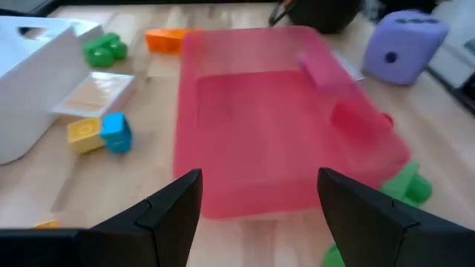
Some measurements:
the yellow brick seen at (84, 140) approach depth from the fingertips ... 14.1 cm
finger-to-small blue plastic brick seen at (116, 133) gap ... 19.7 cm
the yellow brick seen at (84, 140) lateral displacement relative to the gripper ... 17.6 cm to the left
